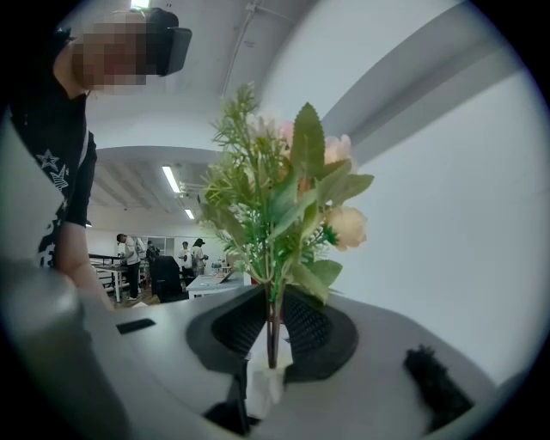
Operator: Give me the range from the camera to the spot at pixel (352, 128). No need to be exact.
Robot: 407 millimeters
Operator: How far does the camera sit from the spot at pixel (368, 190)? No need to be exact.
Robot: 395 millimeters
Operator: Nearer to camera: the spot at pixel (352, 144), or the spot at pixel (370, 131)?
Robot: the spot at pixel (370, 131)
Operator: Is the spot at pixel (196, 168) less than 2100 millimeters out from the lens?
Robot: no
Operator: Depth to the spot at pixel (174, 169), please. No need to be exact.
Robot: 2395 millimeters
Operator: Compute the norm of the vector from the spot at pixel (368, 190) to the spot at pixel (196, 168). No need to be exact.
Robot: 3563 millimeters
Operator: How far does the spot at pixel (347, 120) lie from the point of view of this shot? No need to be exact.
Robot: 374 millimeters
